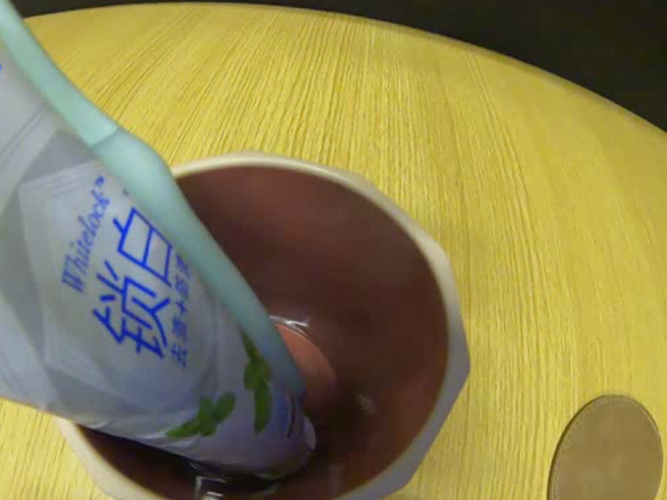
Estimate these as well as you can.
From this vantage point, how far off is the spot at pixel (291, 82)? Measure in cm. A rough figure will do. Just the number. 25
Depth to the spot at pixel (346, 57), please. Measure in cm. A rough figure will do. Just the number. 28
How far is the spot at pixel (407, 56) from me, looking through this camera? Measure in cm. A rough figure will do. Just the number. 30
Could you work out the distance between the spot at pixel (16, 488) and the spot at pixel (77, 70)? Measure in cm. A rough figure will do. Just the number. 30
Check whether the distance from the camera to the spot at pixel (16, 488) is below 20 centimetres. yep
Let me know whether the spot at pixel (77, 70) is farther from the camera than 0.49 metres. nope
